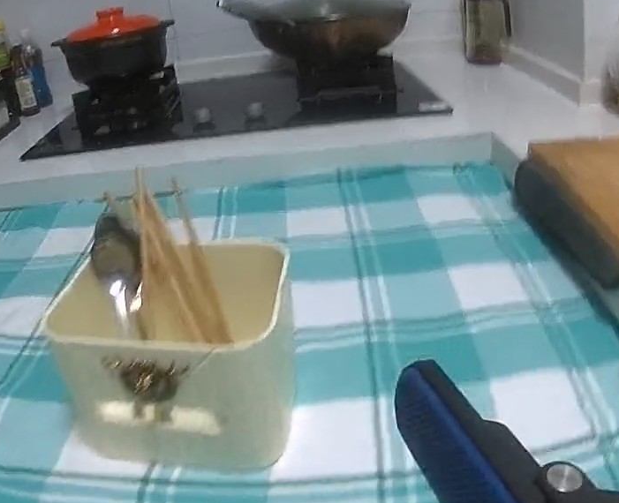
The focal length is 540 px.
Q1. Looking at this photo, would you say the surface at <507, 48> is nearer to the camera than the surface at <136, 439>? (yes/no)
A1. no

Q2. Of the surface at <509, 121> and the surface at <498, 367>, which sits deeper in the scene?
A2. the surface at <509, 121>

Q3. Find which of the surface at <588, 396> and the surface at <440, 138> lies farther from the camera.
A3. the surface at <440, 138>

Q4. Find the depth of the surface at <177, 321>. A rough figure will do.
A4. about 41 cm

Q5. Distance of the surface at <440, 138> relative to the surface at <177, 321>? A rough figure will do.
A5. about 52 cm

Q6. How far are the surface at <507, 48> and the surface at <498, 367> from each other? A rough figure will do.
A6. about 91 cm

